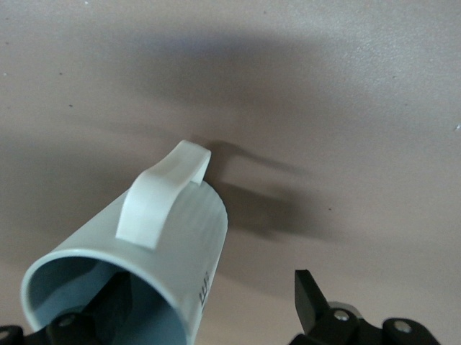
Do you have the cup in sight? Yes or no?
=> Yes.
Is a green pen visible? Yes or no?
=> No.
